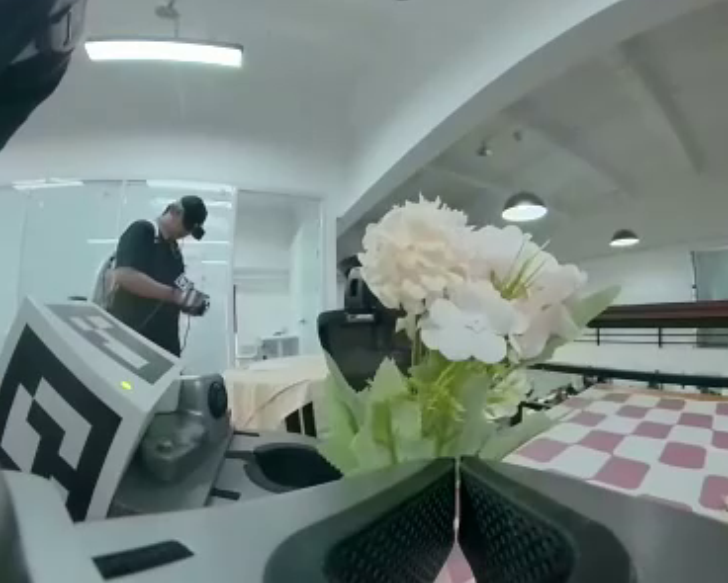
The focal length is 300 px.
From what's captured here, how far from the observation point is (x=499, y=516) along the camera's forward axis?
69mm

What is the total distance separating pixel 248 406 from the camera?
1.251 m

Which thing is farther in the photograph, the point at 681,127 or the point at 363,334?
the point at 681,127

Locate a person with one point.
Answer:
[149,271]

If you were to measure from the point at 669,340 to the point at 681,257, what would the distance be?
54.82 inches

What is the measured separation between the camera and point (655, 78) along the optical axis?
5.553ft

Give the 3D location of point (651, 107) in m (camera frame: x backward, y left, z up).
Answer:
(-2.019, -2.933, 2.159)

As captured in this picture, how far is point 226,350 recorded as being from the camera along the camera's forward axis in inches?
123.12

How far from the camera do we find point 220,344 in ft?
10.181

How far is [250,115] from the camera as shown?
307.6 centimetres

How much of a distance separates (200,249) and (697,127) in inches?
226.58

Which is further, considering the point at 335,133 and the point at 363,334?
the point at 335,133

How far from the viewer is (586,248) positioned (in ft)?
14.479

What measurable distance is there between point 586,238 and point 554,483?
5931 mm

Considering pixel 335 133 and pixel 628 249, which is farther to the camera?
pixel 628 249

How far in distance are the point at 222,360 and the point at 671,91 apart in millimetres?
5477

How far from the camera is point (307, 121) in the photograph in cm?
319.2

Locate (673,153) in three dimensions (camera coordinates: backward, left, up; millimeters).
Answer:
(-2438, -3918, 2021)
